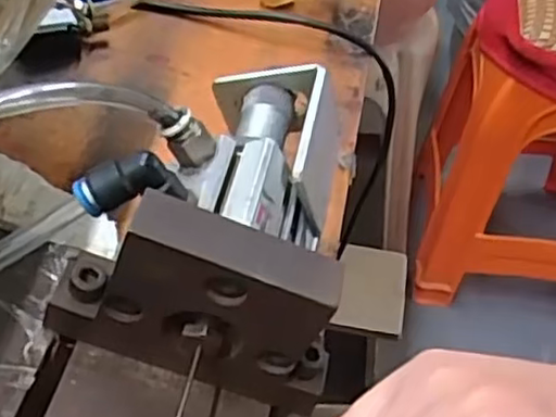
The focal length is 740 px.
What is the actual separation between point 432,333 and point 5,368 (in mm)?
1026

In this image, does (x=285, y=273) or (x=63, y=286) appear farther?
(x=63, y=286)

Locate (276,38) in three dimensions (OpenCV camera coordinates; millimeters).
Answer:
(-1, -115, 500)

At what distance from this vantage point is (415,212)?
1.465 meters

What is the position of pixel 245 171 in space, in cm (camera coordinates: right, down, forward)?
(-1.2, -1.4, 27.1)

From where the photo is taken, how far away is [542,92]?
3.204 ft

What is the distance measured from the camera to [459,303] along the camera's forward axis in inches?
49.27

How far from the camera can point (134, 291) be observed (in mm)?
249

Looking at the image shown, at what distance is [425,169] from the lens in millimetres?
1458

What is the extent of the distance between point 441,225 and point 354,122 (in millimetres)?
740

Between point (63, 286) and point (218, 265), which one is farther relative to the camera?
point (63, 286)

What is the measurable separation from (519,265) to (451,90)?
0.338 m

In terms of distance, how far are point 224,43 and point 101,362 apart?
0.915 feet

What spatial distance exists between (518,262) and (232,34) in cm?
81.6

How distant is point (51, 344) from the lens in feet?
0.889

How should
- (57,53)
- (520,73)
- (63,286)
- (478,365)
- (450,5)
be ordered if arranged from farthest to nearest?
(450,5) → (520,73) → (57,53) → (63,286) → (478,365)

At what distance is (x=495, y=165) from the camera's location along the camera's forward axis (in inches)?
42.09

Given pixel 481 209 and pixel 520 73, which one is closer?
pixel 520 73

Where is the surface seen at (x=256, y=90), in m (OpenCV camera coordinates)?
(-0.010, -0.055, 0.344)

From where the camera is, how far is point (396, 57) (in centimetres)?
105.5

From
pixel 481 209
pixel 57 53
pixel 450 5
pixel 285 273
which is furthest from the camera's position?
pixel 450 5

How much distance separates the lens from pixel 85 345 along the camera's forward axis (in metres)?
0.275

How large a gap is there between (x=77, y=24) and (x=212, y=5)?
95 millimetres
